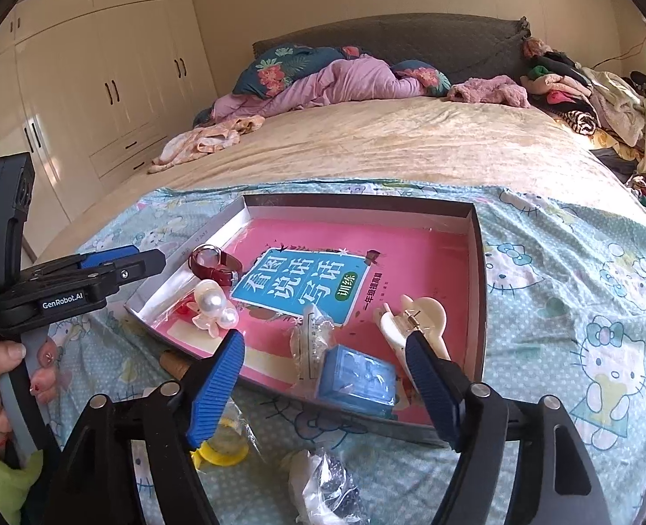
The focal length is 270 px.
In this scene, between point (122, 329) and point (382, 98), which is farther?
point (382, 98)

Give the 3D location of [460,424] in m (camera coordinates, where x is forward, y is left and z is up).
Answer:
(0.059, -0.039, -0.046)

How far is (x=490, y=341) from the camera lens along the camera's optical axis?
6.64 inches

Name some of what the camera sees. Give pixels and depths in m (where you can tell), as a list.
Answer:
- cream hair clip [416, 325]
- crumpled plastic bag [327, 497]: 0.102 m
- Hello Kitty sheet [592, 329]
- pearl clip [215, 309]: 0.200 m
- red watch [215, 265]
- yellow ring [226, 453]

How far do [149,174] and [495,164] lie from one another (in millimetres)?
1216

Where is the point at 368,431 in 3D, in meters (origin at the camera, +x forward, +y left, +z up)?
(0.141, -0.028, -0.104)

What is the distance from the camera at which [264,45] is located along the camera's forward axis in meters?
1.732

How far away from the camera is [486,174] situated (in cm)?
38.7

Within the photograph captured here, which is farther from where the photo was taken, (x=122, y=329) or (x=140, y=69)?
(x=140, y=69)

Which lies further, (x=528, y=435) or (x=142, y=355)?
(x=142, y=355)

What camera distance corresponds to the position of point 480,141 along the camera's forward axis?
518 mm

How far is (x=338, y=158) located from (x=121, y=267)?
46.2 cm

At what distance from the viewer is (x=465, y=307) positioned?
0.641 ft

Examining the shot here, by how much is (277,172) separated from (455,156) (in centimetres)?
35.9

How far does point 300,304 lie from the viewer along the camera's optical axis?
0.762 ft

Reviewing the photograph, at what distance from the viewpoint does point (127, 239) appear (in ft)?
1.420

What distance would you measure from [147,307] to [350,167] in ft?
1.291

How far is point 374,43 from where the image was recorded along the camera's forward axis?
1407 millimetres
